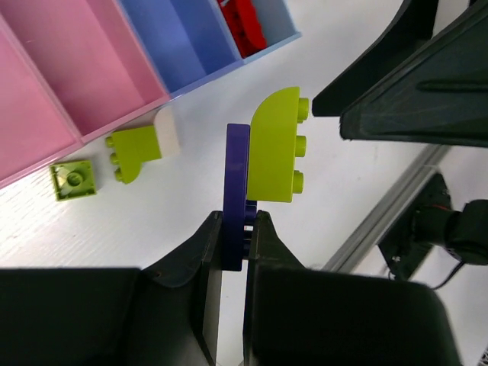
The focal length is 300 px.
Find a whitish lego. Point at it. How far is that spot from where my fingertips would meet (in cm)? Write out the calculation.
Where the fingertips would meet: at (231, 219), depth ~ 14.9 cm
Whitish lego: at (170, 131), depth ~ 28.3 cm
Ahead = object depth - fingertip depth = 28.3 - 14.9 = 13.4 cm
Right of the fingertips ~ -6.3 cm
Down from the fingertips ~ -6.8 cm
Straight-line distance = sqrt(ahead**2 + right**2 + down**2) = sqrt(13.4**2 + (-6.3)**2 + (-6.8)**2) = 16.3 cm
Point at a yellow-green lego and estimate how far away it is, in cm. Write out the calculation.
Pixel: (274, 149)
Edges: (274, 201), (281, 89)
Apparent size = sqrt((281 - 274)**2 + (201 - 89)**2) = 112 px
Actual size ~ 4.6 cm
Distance = focal length * actual size / apparent size = 300 * 4.6 / 112 = 12.3 cm
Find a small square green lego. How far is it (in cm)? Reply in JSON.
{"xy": [73, 179], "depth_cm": 25.8}
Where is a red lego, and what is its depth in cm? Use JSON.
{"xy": [242, 23], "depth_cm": 30.4}
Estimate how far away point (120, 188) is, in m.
0.29
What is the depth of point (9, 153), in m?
0.25
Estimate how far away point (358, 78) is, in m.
0.20
